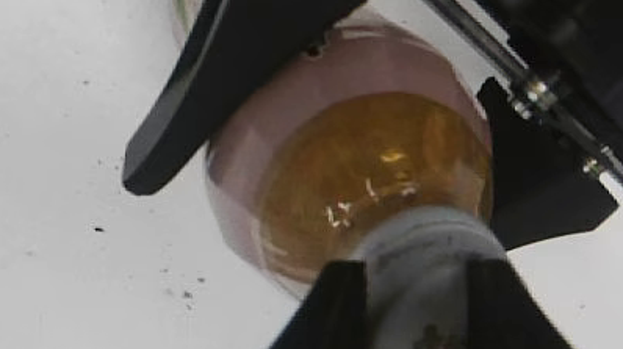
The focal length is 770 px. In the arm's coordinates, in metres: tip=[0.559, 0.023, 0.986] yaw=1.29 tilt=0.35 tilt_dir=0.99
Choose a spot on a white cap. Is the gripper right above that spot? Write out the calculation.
White cap: pixel (420, 337)
Spot straight below the gripper: (419, 325)
Error right in the picture ~ -0.003 m
Error up in the picture ~ 0.006 m
Picture right, in the arm's axes = (cos(yaw), sin(yaw)) = (cos(1.29), sin(1.29)) = (0.277, 0.961)
Picture up, in the arm's axes = (-sin(yaw), cos(yaw)) = (-0.961, 0.277)
Move = error right * picture right + error up * picture up = -0.003 * (0.277, 0.961) + 0.006 * (-0.961, 0.277) = (-0.007, -0.001) m
Target = tip + move = (0.559, 0.023) + (-0.007, -0.001) = (0.552, 0.022) m
Distance to move = sqrt((-0.007)**2 + (-0.001)**2) = 0.007 m
Lined up (within 0.02 m)? 0.007 < 0.02, so yes
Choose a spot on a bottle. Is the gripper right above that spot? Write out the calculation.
Bottle: pixel (346, 154)
Spot straight below the gripper: (419, 325)
Error right in the picture ~ -0.005 m
Error up in the picture ~ 0.019 m
Picture right, in the arm's axes = (cos(yaw), sin(yaw)) = (cos(1.29), sin(1.29)) = (0.277, 0.961)
Picture up, in the arm's axes = (-sin(yaw), cos(yaw)) = (-0.961, 0.277)
Move = error right * picture right + error up * picture up = -0.005 * (0.277, 0.961) + 0.019 * (-0.961, 0.277) = (-0.020, 0.000) m
Target = tip + move = (0.559, 0.023) + (-0.020, 0.000) = (0.539, 0.023) m
Distance to move = sqrt((-0.020)**2 + 0.000**2) = 0.02000 m
Lined up (within 0.02 m)? 0.02000 >= 0.02, so no
